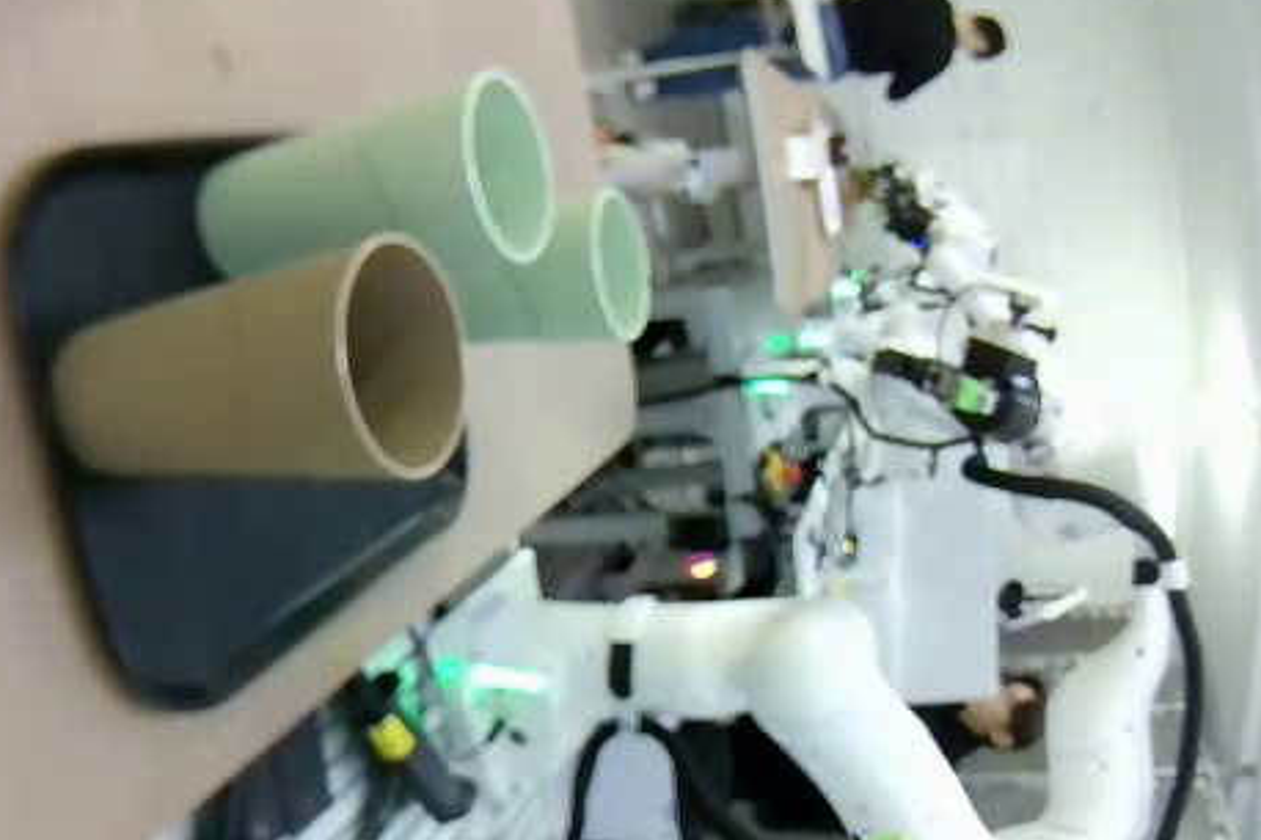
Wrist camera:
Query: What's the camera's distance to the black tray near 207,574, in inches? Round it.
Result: Around 19 inches.
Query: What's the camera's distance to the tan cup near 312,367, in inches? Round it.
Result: Around 12 inches.
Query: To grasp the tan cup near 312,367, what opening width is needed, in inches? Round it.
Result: roughly 3 inches
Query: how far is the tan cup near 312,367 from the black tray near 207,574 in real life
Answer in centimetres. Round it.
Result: It comes to 19 centimetres.
